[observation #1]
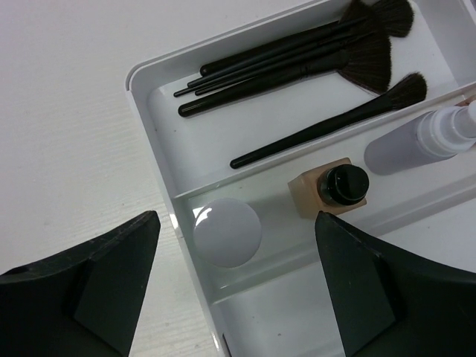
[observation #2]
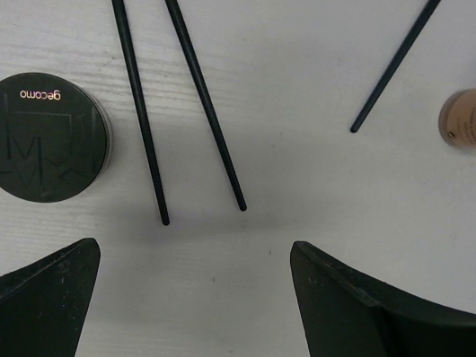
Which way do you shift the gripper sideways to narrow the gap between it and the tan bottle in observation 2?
right
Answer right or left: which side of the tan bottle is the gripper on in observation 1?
left
